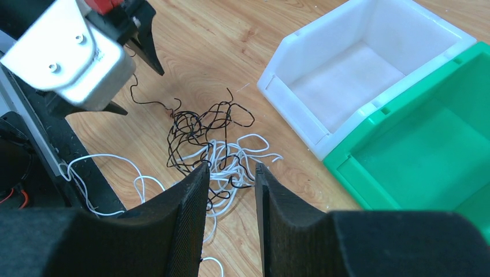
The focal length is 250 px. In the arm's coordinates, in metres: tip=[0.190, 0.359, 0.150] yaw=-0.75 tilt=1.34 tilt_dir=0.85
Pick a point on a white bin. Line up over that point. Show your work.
White bin: pixel (356, 57)
Where the gripper would land: (252, 211)
Error right in the picture ≈ 0.146 m
Error up in the picture ≈ 0.200 m
Picture right, in the arm's axes = (cos(yaw), sin(yaw)) = (cos(-0.75), sin(-0.75)) = (0.732, -0.682)
Picture up, in the arm's axes = (-sin(yaw), cos(yaw)) = (0.682, 0.732)
Move = error right × picture right + error up × picture up = 0.146 × (0.732, -0.682) + 0.200 × (0.682, 0.732) = (0.243, 0.047) m
New position = tip + move = (0.190, 0.359) + (0.243, 0.047) = (0.433, 0.406) m
Length of the move = √(0.243² + 0.047²) = 0.248 m
Lined up to begin with (within 0.02 m)? 0.248 ≥ 0.02, so no
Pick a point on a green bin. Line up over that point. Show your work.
Green bin: pixel (409, 163)
Where the gripper would land: (252, 211)
Error right in the picture ≈ 0.174 m
Error up in the picture ≈ 0.048 m
Picture right, in the arm's axes = (cos(yaw), sin(yaw)) = (cos(-0.75), sin(-0.75)) = (0.732, -0.682)
Picture up, in the arm's axes = (-sin(yaw), cos(yaw)) = (0.682, 0.732)
Move = error right × picture right + error up × picture up = 0.174 × (0.732, -0.682) + 0.048 × (0.682, 0.732) = (0.160, -0.084) m
New position = tip + move = (0.190, 0.359) + (0.160, -0.084) = (0.350, 0.275) m
Length of the move = √(0.160² + (-0.084)²) = 0.181 m
Lined up to begin with (within 0.02 m)? 0.181 ≥ 0.02, so no
